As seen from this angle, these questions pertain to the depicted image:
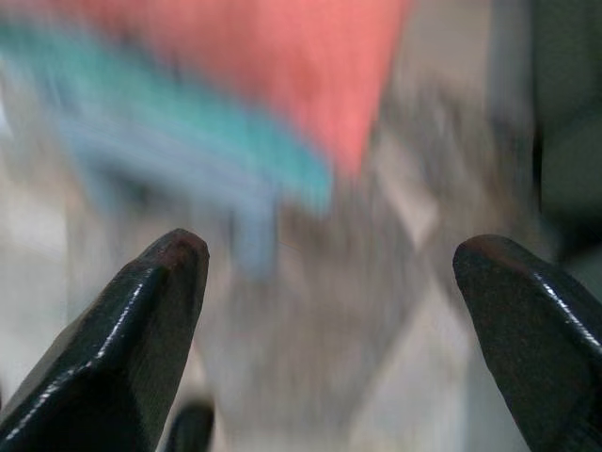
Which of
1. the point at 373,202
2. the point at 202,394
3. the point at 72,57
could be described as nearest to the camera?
the point at 72,57

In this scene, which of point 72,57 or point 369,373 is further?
point 369,373

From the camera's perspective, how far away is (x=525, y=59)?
0.973 m

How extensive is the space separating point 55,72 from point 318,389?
0.594 meters

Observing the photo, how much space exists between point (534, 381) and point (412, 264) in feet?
2.422

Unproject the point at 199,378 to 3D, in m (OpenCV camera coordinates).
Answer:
(-0.175, 0.261, 0.655)

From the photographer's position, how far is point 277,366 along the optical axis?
0.675 metres

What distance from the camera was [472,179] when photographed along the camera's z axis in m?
0.857

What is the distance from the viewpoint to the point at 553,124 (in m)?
0.817

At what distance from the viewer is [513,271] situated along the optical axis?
0.076m

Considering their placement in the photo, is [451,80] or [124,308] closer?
[124,308]

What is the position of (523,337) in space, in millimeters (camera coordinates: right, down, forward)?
(43, 22, 74)

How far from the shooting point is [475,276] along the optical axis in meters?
0.093

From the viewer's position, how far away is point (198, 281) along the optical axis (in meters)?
0.096

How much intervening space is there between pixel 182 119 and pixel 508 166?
77.6 cm

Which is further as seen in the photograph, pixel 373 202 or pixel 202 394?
pixel 373 202

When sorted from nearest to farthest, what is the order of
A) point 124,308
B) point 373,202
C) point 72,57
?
1. point 124,308
2. point 72,57
3. point 373,202

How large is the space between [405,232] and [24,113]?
31.15 inches

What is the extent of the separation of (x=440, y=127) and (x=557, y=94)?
9.30 inches

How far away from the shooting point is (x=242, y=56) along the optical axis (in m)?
0.302

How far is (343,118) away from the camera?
1.042ft

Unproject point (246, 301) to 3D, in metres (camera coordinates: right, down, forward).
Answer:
(-0.101, 0.141, 0.699)

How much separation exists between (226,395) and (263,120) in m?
0.489
